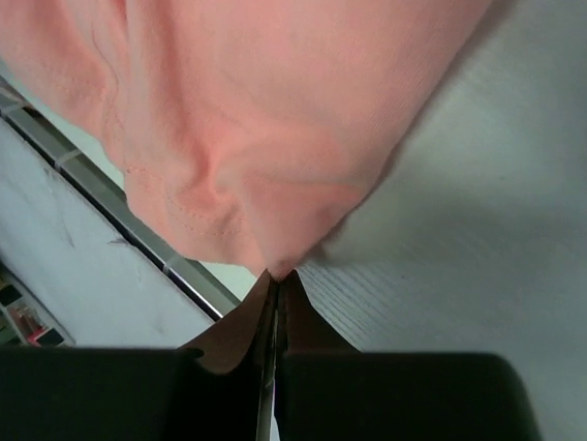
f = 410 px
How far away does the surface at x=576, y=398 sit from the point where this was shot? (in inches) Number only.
4

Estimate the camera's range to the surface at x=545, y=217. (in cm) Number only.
9

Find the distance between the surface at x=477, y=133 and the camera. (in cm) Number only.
9

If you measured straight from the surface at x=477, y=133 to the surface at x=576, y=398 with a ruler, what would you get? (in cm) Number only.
8

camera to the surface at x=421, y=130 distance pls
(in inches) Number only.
4

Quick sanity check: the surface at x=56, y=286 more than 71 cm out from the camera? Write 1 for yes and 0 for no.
0

